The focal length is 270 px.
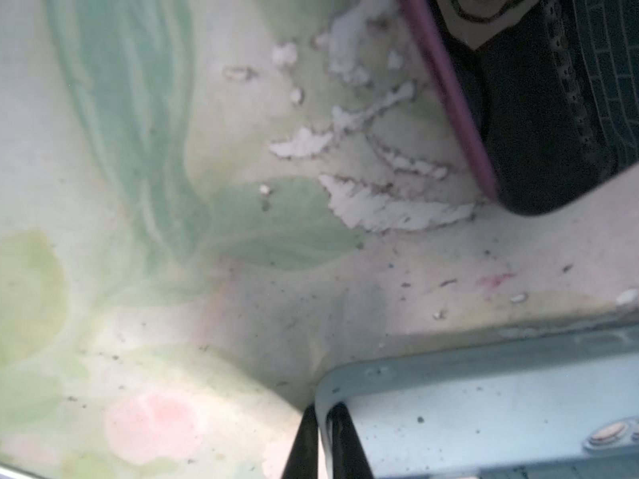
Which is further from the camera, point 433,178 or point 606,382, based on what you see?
point 606,382

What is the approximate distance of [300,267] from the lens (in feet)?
0.224

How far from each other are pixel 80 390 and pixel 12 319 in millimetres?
28

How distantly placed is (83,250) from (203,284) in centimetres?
2.8

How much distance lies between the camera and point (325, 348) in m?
0.080

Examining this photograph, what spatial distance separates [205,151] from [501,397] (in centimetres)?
10.9

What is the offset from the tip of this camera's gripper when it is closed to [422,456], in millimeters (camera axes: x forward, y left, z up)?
(10, -40, -22)

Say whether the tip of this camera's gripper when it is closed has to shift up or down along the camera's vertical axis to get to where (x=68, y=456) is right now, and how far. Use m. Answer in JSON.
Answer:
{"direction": "down", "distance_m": 0.018}

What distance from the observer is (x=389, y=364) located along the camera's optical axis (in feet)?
0.268

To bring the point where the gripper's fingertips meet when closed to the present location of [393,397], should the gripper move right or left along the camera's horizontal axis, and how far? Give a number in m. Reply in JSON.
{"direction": "right", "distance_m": 0.022}

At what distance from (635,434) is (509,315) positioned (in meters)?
0.092

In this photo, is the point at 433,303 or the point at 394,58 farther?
the point at 433,303

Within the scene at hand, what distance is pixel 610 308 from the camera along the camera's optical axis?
7.8 cm

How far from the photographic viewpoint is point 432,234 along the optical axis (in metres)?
0.066

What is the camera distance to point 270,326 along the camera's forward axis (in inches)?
2.98

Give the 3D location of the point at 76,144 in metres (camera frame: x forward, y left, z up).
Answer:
(0.055, 0.047, 0.017)

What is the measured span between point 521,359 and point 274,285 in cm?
7.8

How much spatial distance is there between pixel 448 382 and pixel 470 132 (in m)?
0.065

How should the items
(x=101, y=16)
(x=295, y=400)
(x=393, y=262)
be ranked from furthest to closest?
(x=295, y=400), (x=393, y=262), (x=101, y=16)

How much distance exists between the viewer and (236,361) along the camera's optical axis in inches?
3.17

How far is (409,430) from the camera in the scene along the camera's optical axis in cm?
8.9

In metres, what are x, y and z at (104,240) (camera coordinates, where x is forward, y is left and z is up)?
(0.063, 0.050, 0.000)

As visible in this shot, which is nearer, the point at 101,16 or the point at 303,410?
the point at 101,16

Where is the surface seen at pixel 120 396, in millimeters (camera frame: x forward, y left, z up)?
(85, 65, -48)

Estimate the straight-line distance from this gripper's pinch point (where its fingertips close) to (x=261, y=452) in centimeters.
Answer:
3.4

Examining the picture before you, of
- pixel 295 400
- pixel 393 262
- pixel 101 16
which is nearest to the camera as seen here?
pixel 101 16

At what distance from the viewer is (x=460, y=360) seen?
0.262 ft
